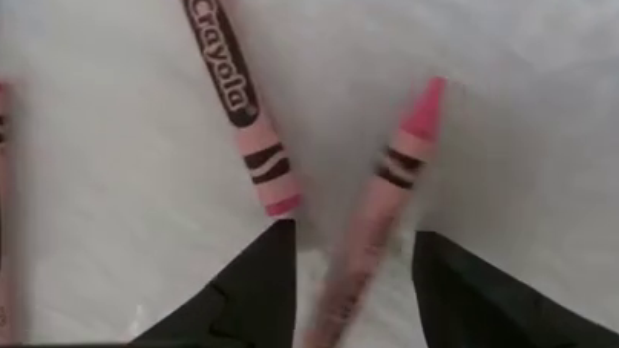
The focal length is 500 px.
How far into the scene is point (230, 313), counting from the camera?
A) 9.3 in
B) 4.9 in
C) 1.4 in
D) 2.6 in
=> D
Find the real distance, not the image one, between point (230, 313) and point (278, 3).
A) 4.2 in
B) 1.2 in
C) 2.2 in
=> C
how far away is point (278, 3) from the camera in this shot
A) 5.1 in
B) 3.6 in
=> B
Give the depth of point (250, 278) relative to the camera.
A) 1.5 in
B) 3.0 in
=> B
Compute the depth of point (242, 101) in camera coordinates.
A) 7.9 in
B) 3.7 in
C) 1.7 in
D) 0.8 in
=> B
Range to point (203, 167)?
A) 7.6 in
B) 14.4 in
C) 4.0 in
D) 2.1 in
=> C
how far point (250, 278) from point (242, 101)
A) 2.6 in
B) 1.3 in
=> B
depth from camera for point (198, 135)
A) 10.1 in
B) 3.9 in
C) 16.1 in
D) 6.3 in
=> B
